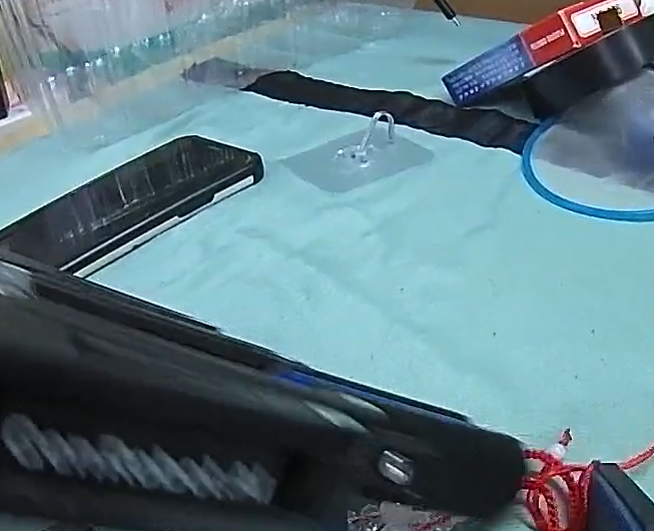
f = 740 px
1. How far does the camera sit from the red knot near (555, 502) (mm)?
153
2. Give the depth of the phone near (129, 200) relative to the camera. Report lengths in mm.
342
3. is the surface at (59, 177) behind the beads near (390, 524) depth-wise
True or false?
True.
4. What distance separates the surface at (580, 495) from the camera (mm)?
149
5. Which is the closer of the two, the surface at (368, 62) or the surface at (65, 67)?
surface at (65, 67)
